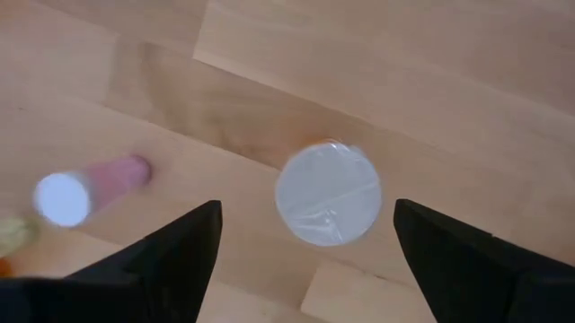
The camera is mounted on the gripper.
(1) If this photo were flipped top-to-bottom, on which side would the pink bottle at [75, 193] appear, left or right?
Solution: Left.
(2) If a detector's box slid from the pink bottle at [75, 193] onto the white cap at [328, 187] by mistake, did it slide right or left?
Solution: Right.
